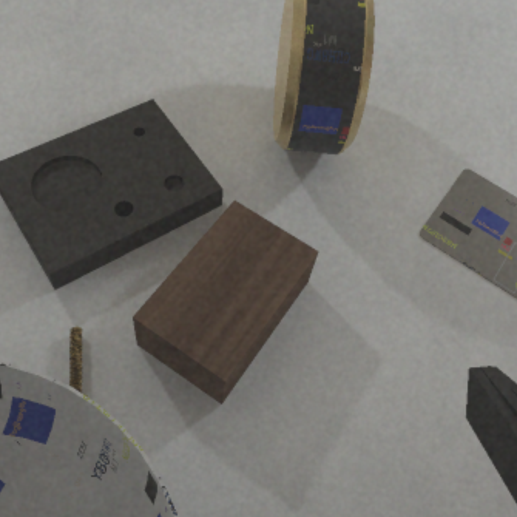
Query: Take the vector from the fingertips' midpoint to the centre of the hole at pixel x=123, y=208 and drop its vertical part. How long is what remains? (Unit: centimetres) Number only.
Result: 12.2
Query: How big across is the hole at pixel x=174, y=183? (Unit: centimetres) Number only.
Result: 0.9
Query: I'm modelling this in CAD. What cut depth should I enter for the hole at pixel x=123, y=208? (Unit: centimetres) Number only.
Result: 1.1
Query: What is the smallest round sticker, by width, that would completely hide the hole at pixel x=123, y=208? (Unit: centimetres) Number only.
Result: 0.8
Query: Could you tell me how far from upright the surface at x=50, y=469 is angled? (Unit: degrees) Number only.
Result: 45
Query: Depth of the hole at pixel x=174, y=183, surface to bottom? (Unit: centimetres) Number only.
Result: 0.3
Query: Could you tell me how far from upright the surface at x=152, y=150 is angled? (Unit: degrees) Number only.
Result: 90
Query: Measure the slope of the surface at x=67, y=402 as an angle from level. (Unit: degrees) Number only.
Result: 84
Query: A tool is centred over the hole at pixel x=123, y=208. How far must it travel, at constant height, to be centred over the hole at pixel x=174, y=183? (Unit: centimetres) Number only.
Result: 2.6
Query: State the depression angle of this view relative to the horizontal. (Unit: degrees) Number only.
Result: 60
